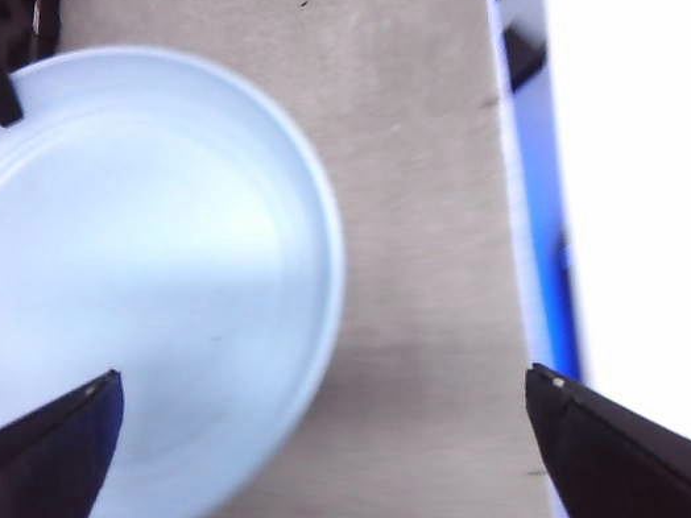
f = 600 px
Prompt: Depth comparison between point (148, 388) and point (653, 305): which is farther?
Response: point (653, 305)

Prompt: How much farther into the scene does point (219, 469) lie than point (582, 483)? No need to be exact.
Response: approximately 8 centimetres

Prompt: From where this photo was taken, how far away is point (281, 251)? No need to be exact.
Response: approximately 21 centimetres

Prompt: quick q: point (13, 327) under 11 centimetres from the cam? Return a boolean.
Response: false

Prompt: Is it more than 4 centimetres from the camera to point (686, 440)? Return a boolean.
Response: true

